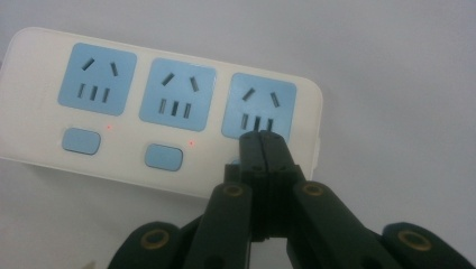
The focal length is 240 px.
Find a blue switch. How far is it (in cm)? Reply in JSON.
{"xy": [81, 140], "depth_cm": 12.0}
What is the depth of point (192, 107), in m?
0.12
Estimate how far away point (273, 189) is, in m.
0.08
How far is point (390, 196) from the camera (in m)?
0.15
